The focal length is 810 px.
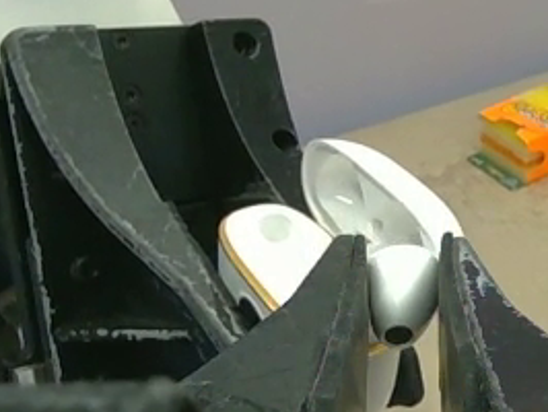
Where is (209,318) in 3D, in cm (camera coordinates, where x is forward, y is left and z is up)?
(17.1, 1.3, -2.3)

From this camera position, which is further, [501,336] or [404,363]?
[404,363]

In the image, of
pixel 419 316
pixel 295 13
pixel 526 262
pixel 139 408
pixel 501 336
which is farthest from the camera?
pixel 295 13

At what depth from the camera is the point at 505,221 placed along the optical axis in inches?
27.19

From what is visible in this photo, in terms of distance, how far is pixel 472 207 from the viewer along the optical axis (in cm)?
71.5

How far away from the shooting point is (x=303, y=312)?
10.5cm

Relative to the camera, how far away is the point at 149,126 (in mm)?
228

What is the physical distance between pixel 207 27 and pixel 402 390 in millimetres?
115

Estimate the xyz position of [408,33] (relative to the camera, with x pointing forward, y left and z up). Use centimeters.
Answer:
(85.3, -14.4, 18.5)

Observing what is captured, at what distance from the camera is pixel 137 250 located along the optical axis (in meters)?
0.183

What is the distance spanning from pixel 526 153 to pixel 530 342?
656mm

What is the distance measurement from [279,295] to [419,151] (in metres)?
0.662

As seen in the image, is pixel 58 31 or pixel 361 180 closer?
pixel 361 180

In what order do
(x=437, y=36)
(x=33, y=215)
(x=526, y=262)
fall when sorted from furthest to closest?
(x=437, y=36)
(x=526, y=262)
(x=33, y=215)

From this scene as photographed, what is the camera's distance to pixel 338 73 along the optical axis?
84.9 centimetres

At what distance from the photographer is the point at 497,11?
0.877 m

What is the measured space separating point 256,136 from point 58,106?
4.9cm

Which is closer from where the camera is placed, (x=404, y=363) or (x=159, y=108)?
(x=404, y=363)

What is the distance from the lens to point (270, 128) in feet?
0.729

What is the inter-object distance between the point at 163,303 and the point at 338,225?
1.66 inches

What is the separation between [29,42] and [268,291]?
91mm

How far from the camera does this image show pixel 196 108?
0.766 ft

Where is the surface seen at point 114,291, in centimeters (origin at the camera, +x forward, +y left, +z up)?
(20.8, 3.8, -2.1)
